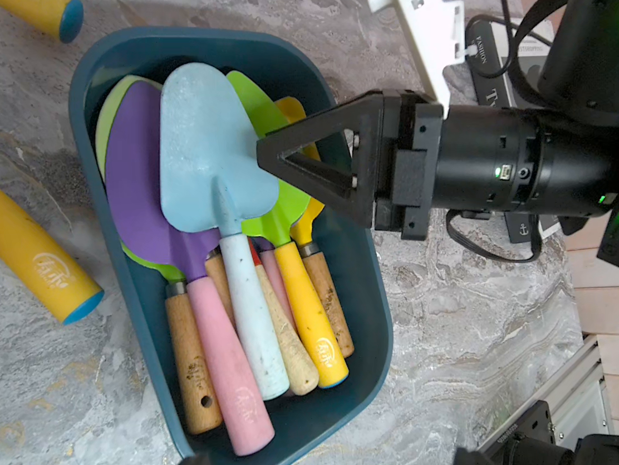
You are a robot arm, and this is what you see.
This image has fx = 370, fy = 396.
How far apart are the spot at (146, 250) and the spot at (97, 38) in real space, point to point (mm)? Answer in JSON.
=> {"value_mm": 136}
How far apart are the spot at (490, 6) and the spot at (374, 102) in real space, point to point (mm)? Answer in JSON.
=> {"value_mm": 484}
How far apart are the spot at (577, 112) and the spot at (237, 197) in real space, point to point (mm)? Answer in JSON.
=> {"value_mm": 185}
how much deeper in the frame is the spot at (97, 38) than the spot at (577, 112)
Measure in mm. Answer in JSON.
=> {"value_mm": 92}
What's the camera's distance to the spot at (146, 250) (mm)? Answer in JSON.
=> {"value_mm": 227}
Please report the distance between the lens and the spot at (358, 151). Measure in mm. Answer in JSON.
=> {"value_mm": 195}
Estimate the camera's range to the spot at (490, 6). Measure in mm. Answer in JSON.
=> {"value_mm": 537}
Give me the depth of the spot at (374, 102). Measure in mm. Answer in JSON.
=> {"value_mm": 185}
